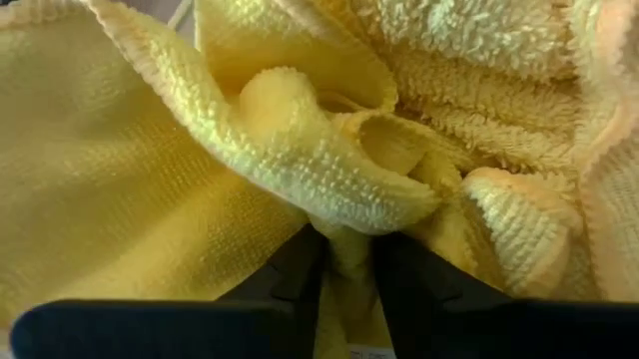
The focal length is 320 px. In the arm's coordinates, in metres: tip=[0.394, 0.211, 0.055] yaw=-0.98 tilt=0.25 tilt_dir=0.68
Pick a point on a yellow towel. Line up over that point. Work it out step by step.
Yellow towel: pixel (371, 118)
Where the gripper would land: (351, 238)
Offset right in the picture ~ 0.004 m
Offset up in the picture ~ 0.038 m
Picture right, in the arm's axes = (cos(yaw), sin(yaw)) = (cos(-0.98), sin(-0.98)) = (0.557, -0.830)
Picture up, in the arm's axes = (-sin(yaw), cos(yaw)) = (0.830, 0.557)
Move = offset right * picture right + offset up * picture up = 0.004 * (0.557, -0.830) + 0.038 * (0.830, 0.557) = (0.034, 0.018) m
Goal = tip + move = (0.394, 0.211) + (0.034, 0.018) = (0.428, 0.229) m
Length of the move = sqrt(0.034**2 + 0.018**2) = 0.038 m
Lined up before the move (within 0.02 m)? 0.038 >= 0.02, so no
